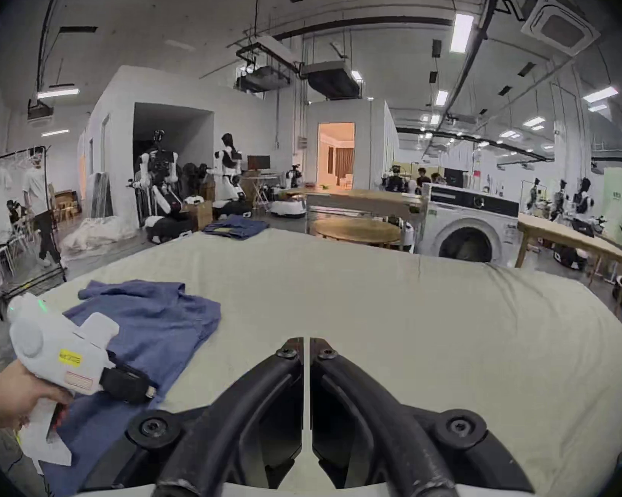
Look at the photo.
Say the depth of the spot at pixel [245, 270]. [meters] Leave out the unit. 0.61
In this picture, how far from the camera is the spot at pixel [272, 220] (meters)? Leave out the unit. 3.78
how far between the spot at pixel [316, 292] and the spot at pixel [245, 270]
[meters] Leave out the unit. 0.23
